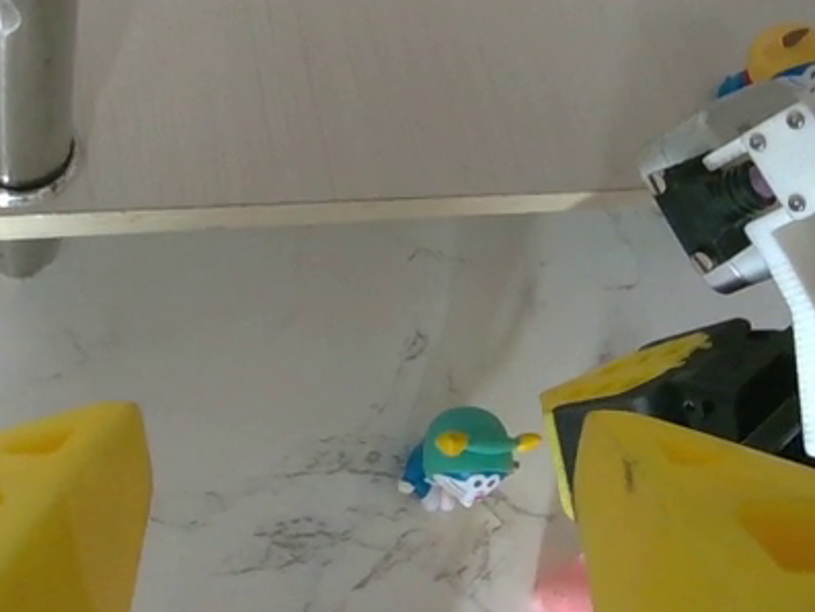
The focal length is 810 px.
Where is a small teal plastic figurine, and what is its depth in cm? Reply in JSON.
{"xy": [464, 459], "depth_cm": 24.3}
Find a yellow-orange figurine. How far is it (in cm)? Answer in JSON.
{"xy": [793, 54], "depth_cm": 28.7}
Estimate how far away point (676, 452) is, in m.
0.079
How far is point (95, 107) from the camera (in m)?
0.222
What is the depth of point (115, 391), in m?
0.254
